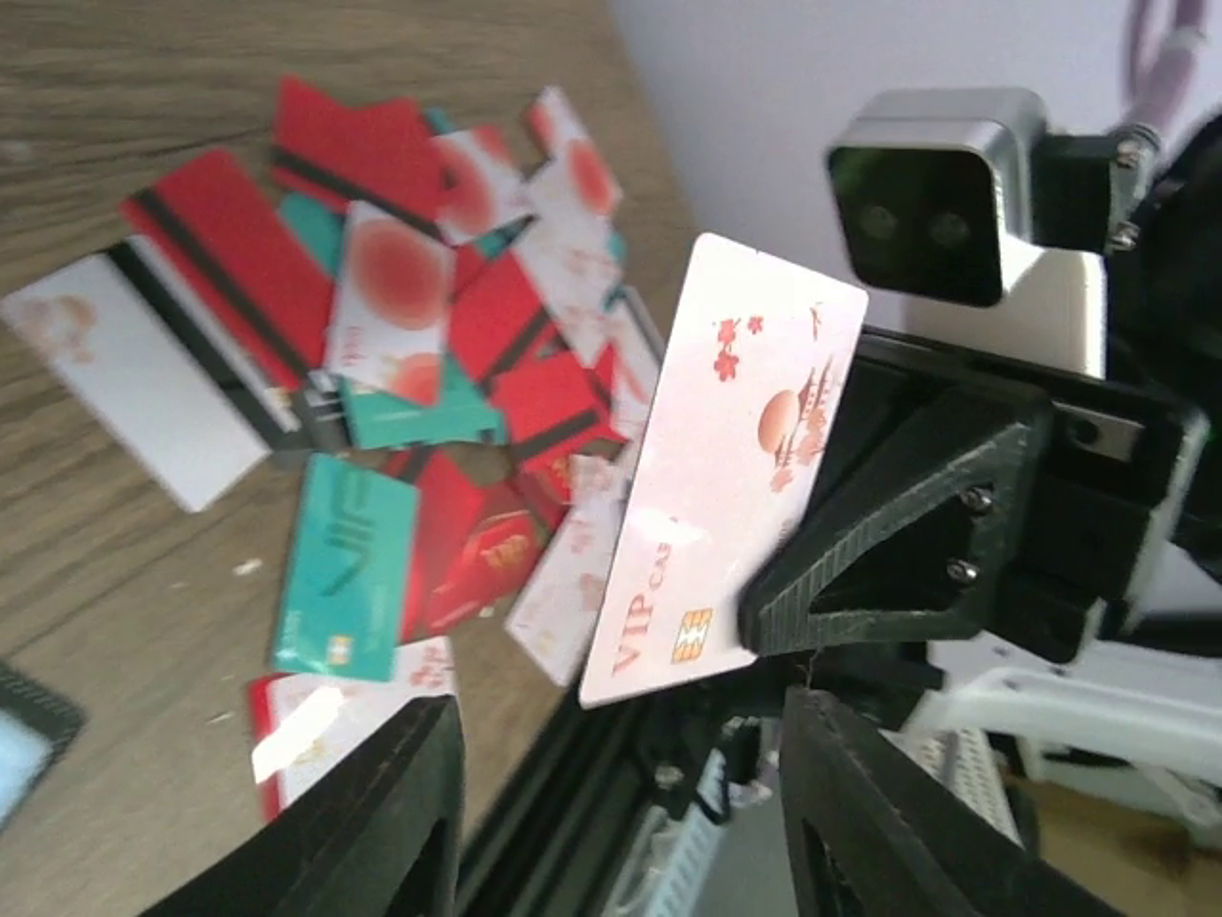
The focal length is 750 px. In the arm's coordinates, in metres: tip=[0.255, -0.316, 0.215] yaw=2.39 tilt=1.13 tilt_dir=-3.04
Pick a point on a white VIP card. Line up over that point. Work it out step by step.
White VIP card: at (766, 329)
Where the gripper would land: (46, 725)
Offset right in the picture ≈ 0.033 m
Offset up in the picture ≈ 0.069 m
Picture right, in the arm's axes = (cos(yaw), sin(yaw)) = (cos(2.39), sin(2.39)) = (-0.731, 0.683)
Picture up, in the arm's axes = (-sin(yaw), cos(yaw)) = (-0.683, -0.731)
Move = offset right * picture right + offset up * picture up = 0.033 * (-0.731, 0.683) + 0.069 * (-0.683, -0.731) = (-0.071, -0.028) m
New position = tip + move = (0.255, -0.316) + (-0.071, -0.028) = (0.184, -0.344) m
Length of the move = sqrt((-0.071)^2 + (-0.028)^2) = 0.076 m
Lined up already (within 0.02 m)? 0.076 >= 0.02, so no
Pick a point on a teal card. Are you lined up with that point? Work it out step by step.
Teal card: at (340, 602)
Where the gripper would land: (46, 725)
Offset right in the picture ≈ 0.094 m
Offset up in the picture ≈ 0.046 m
Picture right, in the arm's axes = (cos(yaw), sin(yaw)) = (cos(2.39), sin(2.39)) = (-0.731, 0.683)
Picture up, in the arm's axes = (-sin(yaw), cos(yaw)) = (-0.683, -0.731)
Move = offset right * picture right + offset up * picture up = 0.094 * (-0.731, 0.683) + 0.046 * (-0.683, -0.731) = (-0.100, 0.031) m
New position = tip + move = (0.255, -0.316) + (-0.100, 0.031) = (0.155, -0.285) m
Length of the move = sqrt((-0.100)^2 + 0.031^2) = 0.105 m
Lined up (within 0.02 m)? 0.105 >= 0.02, so no
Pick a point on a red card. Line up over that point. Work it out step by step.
Red card: at (205, 214)
Where the gripper would land: (46, 725)
Offset right in the picture ≈ 0.016 m
Offset up in the picture ≈ 0.182 m
Picture right, in the arm's axes = (cos(yaw), sin(yaw)) = (cos(2.39), sin(2.39)) = (-0.731, 0.683)
Picture up, in the arm's axes = (-sin(yaw), cos(yaw)) = (-0.683, -0.731)
Move = offset right * picture right + offset up * picture up = 0.016 * (-0.731, 0.683) + 0.182 * (-0.683, -0.731) = (-0.136, -0.122) m
New position = tip + move = (0.255, -0.316) + (-0.136, -0.122) = (0.119, -0.438) m
Length of the move = sqrt((-0.136)^2 + (-0.122)^2) = 0.183 m
Lined up already (within 0.02 m)? 0.183 >= 0.02, so no
